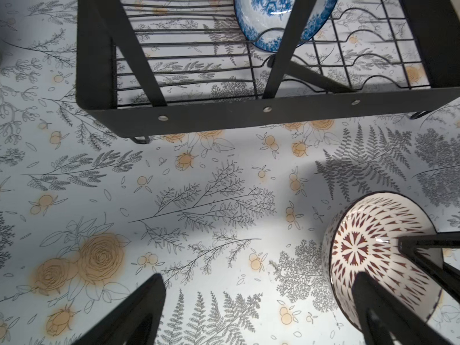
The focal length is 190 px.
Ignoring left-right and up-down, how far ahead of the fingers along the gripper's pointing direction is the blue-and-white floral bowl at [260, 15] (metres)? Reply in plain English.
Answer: To be level with the blue-and-white floral bowl at [260, 15], the gripper must still advance 0.235 metres.
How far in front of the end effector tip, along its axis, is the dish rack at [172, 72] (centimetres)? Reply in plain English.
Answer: Along the gripper's pointing direction, the dish rack at [172, 72] lies ahead of the fingertips by 20.4 centimetres.
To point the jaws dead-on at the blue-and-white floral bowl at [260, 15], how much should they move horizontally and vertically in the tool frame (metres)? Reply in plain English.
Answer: The in-plane displacement from the gripper axis to the blue-and-white floral bowl at [260, 15] amounts to 0.005 metres right and 0.142 metres up.
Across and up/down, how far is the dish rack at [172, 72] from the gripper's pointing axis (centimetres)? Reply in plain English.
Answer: The alignment correction needed for the dish rack at [172, 72] in the gripper's own frame is 10.5 centimetres left and 8.2 centimetres up.
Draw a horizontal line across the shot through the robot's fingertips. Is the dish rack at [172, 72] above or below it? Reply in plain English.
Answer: In the shot, the dish rack at [172, 72] is above the robot's fingertips.
